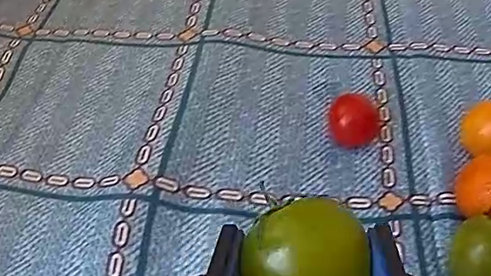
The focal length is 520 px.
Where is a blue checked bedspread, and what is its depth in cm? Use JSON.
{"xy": [227, 91], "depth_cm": 30.5}
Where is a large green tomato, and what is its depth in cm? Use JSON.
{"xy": [307, 264], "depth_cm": 10.2}
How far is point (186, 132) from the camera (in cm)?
27.6
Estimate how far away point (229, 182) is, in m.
0.257
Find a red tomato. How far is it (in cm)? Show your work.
Pixel: (354, 120)
Edge pixels: (354, 93), (354, 149)
Size in pixels = 149 − 93 = 56 px
Physical size ≈ 3.0 cm
Depth = focal length × physical size ÷ size in pixels = 520 × 3.0 ÷ 56 = 27.9 cm
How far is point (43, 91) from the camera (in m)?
0.298
